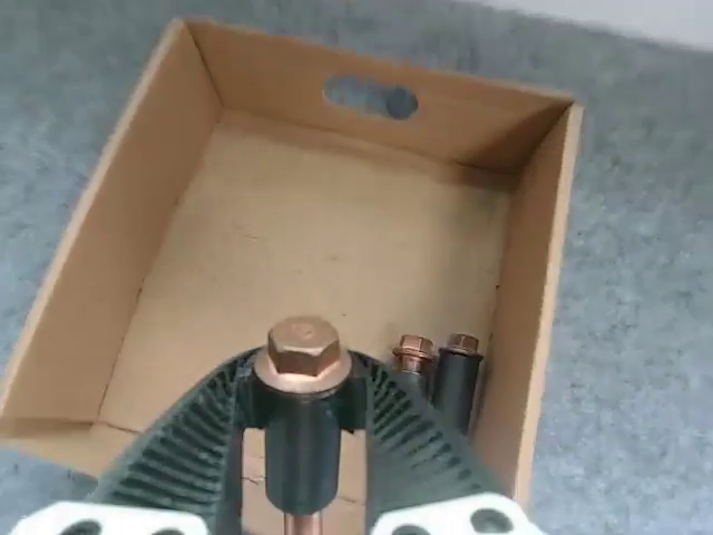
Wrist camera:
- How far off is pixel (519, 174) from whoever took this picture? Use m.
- 0.279 m.
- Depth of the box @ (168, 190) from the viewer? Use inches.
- 10.4 in.
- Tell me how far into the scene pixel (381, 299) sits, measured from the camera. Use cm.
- 26.0 cm.
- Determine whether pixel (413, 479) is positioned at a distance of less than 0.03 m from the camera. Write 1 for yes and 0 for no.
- 0
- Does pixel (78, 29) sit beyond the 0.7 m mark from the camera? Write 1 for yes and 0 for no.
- 0
